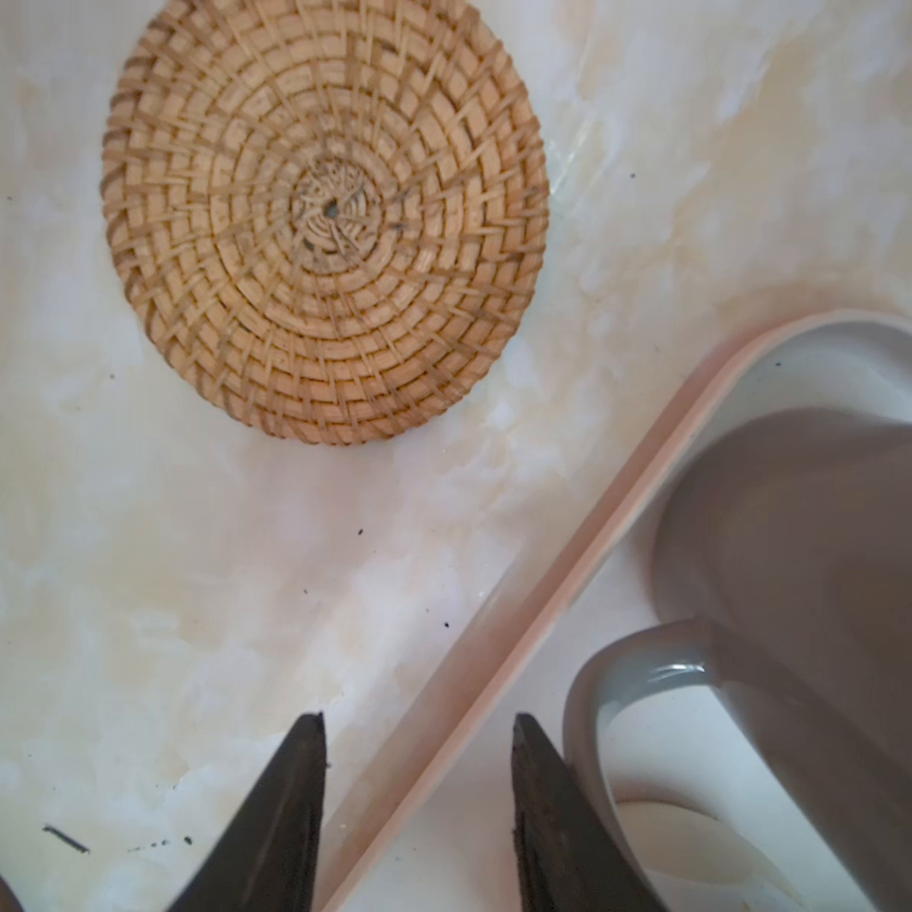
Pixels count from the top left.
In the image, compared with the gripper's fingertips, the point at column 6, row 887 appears lower.
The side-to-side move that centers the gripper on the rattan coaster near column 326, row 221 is 0.8 inches left.
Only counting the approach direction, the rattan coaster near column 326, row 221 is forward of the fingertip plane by 2.9 inches.
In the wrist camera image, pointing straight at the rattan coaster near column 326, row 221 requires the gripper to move up.
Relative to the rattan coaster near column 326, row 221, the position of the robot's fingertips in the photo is lower.
